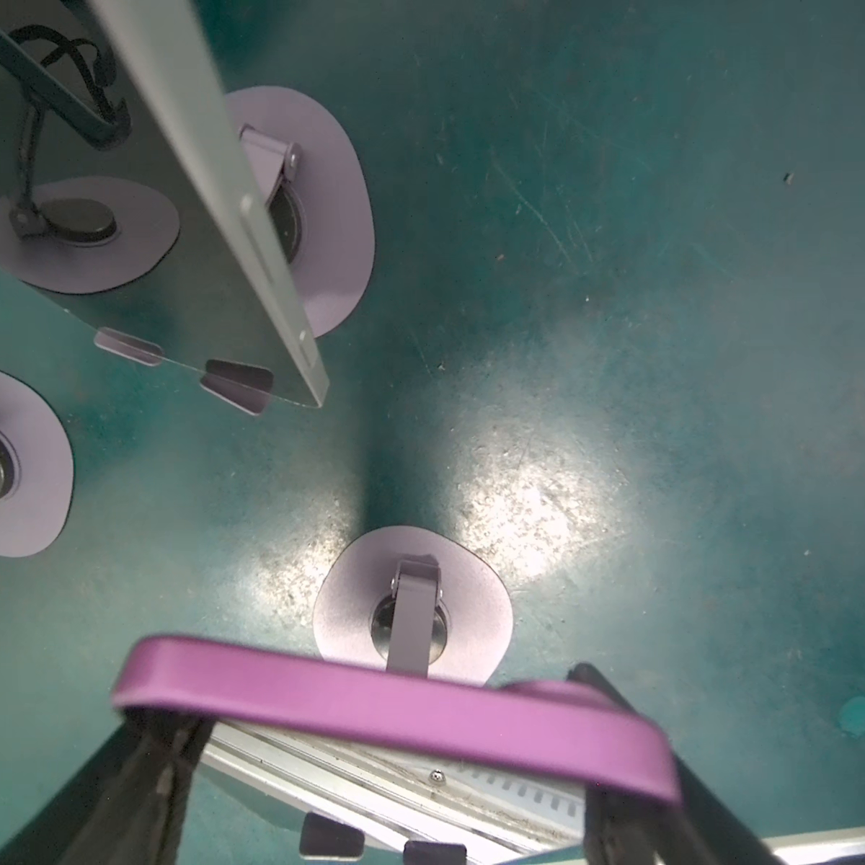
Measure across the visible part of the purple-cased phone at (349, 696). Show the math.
Actual size ≈ 6.4 cm
Edge pixels: (127, 658), (671, 752)
Size in pixels = √((671 − 127)² + (752 − 658)²) = 552 px
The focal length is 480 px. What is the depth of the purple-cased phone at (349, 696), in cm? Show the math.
Depth = focal length × actual size ÷ size in pixels = 480 × 6.4 ÷ 552 = 5.6 cm
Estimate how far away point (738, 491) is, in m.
0.183
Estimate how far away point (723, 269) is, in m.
0.166
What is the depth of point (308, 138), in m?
0.169
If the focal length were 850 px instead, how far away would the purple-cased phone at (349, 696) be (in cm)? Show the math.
Depth = focal length × actual size ÷ size in pixels = 850 × 6.4 ÷ 552 = 9.9 cm
